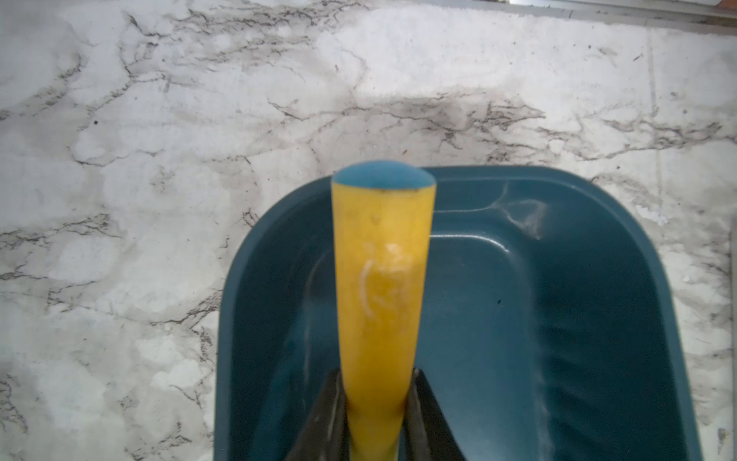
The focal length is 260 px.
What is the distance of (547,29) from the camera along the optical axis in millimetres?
184

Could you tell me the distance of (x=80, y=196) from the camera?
6.30 inches

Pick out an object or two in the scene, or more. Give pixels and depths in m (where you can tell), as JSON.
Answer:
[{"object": "storage box", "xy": [599, 319], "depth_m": 0.117}, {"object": "shovel", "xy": [381, 258]}]

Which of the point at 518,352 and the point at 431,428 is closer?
the point at 431,428

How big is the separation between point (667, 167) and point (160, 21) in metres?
0.356

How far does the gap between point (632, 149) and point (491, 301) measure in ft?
0.462

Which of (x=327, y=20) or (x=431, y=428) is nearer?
(x=431, y=428)

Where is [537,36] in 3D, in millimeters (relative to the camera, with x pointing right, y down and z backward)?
(117, -132, -183)

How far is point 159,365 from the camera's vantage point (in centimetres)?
14.9

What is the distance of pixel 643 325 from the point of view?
10.0 cm

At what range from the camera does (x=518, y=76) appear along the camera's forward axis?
178 mm

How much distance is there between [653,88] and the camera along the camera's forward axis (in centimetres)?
18.0

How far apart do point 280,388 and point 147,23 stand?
0.238 meters

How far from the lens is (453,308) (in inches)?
6.01

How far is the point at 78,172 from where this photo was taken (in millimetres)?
162

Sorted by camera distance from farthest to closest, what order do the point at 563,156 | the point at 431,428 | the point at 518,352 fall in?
the point at 563,156
the point at 518,352
the point at 431,428

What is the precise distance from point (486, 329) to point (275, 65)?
0.684ft

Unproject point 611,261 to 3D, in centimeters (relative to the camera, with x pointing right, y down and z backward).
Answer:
(10.0, 1.0, -10.8)
